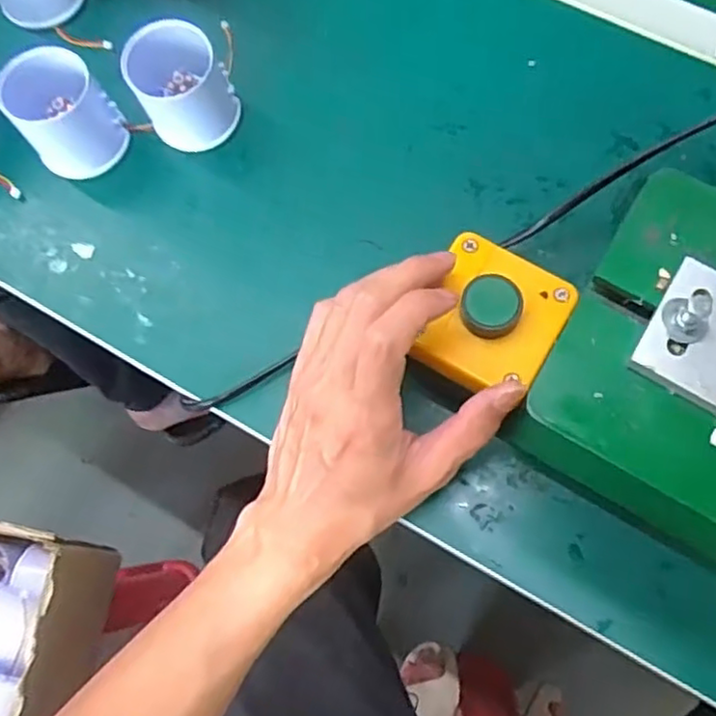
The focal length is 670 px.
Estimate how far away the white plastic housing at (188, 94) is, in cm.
39.4
